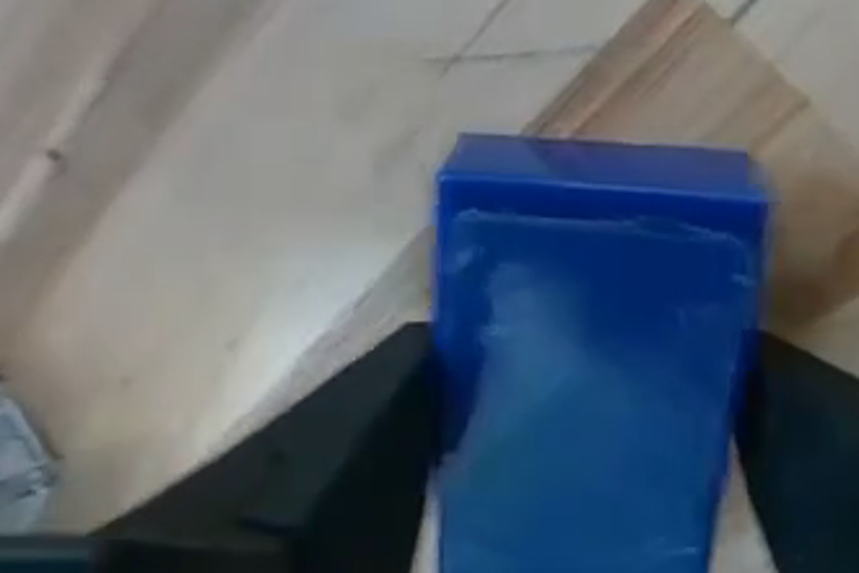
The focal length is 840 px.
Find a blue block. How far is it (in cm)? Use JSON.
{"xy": [598, 237], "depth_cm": 8.3}
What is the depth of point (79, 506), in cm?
13.2
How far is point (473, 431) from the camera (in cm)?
9.2
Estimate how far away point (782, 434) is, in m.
0.086
